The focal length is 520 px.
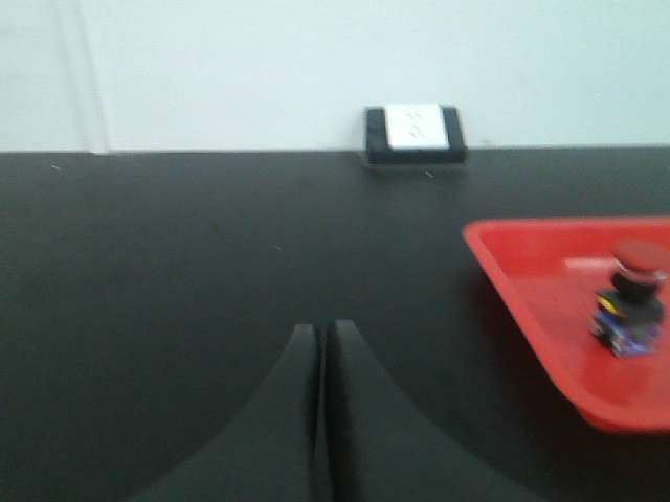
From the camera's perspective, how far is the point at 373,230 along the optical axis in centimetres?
57.7

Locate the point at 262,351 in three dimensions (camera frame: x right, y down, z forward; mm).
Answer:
(-48, 93, 387)

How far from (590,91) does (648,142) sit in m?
0.14

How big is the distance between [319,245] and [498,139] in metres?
0.46

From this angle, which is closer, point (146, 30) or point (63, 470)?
point (63, 470)

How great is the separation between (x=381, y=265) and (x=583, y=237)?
19.8cm

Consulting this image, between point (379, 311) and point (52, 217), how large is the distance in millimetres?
426

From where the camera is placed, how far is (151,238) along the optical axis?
1.848ft

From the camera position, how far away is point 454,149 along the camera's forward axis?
76.8 cm

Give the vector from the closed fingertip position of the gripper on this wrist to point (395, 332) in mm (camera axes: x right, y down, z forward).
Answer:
(54, 52, 285)

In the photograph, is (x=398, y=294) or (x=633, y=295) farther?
(x=398, y=294)

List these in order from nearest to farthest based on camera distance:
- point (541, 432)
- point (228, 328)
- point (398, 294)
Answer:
point (541, 432) → point (228, 328) → point (398, 294)

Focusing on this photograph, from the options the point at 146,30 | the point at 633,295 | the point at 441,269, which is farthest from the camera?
the point at 146,30

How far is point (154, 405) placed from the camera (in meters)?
0.34

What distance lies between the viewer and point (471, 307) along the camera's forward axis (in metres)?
0.43

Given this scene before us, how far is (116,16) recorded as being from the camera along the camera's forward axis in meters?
0.77

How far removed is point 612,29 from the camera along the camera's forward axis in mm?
783

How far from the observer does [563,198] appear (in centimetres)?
66.1

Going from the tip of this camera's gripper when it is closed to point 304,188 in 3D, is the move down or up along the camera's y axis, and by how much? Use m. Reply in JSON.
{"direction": "up", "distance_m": 0.084}

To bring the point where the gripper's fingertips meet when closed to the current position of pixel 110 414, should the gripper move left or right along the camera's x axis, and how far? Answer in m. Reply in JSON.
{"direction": "left", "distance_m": 0.138}

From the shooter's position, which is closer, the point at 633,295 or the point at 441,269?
the point at 633,295

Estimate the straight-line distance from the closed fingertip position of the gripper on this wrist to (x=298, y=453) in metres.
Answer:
0.05

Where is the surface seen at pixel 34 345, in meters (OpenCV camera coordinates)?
(-0.223, 0.090, 0.396)

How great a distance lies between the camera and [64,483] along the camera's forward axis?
28.6 centimetres

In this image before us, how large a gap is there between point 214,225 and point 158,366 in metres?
0.24

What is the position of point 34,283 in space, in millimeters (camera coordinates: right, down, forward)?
(-269, 51, 479)

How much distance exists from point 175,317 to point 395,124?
490mm
